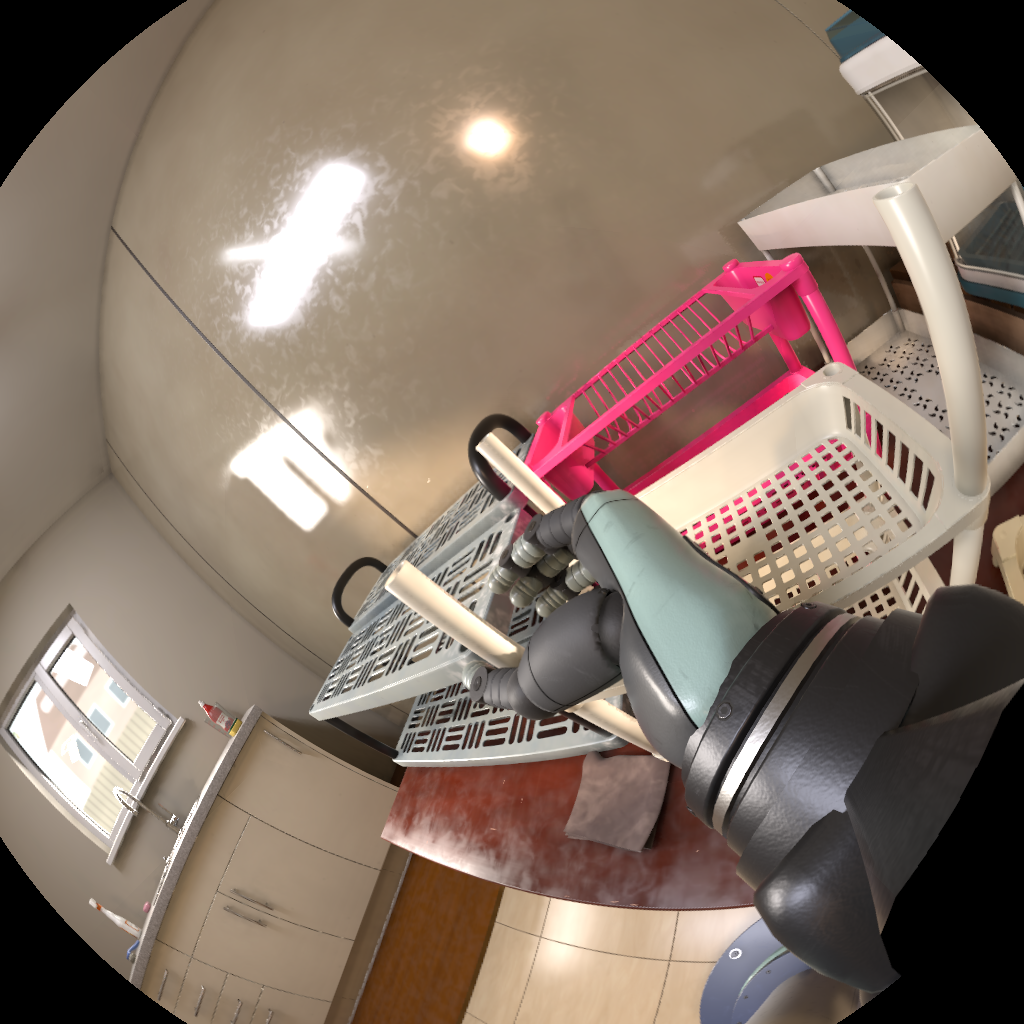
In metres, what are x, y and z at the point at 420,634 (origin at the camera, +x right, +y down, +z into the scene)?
(-0.104, 0.139, 0.391)

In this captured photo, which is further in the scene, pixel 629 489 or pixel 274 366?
pixel 274 366

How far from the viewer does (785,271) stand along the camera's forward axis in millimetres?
216

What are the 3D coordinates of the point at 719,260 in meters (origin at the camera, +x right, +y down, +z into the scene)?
(0.306, -0.371, 0.388)

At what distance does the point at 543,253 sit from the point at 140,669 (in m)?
2.287

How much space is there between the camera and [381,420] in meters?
0.684

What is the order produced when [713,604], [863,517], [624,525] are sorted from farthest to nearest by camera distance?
[863,517], [624,525], [713,604]

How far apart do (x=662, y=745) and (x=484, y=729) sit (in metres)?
0.525

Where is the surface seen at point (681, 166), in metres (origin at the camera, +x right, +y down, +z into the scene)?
(0.243, -0.495, 0.314)

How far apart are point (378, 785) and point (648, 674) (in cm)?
166.5

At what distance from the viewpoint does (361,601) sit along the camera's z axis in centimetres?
109.6

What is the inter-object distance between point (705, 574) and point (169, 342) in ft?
4.311

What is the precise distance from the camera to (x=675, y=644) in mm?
70

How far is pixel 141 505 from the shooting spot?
129.0 cm

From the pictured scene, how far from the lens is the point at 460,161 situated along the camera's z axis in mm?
372

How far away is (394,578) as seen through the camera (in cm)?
16.3

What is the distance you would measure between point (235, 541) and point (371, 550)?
0.714 m

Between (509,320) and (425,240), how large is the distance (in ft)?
0.654

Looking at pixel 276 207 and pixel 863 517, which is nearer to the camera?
pixel 863 517

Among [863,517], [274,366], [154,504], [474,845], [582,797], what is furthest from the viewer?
[154,504]

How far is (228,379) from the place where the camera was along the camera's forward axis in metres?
0.696

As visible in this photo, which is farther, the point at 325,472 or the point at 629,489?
the point at 325,472

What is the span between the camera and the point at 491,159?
366 millimetres
